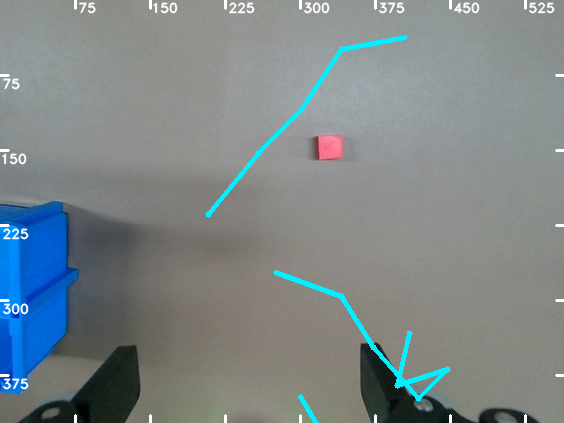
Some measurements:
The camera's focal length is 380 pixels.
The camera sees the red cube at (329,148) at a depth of 570 mm.
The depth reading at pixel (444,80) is 568 mm.
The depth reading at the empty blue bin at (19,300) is 500 mm.
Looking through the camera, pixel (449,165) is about 593 mm away.
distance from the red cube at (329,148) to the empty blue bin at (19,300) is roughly 484 mm
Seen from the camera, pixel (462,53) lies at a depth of 560 mm.
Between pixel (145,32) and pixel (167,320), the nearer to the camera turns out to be pixel (145,32).
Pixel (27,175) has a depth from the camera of 609 mm.
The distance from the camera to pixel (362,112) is 580 mm.
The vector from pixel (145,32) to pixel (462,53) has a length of 473 mm.
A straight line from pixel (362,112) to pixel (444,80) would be 129 mm long.
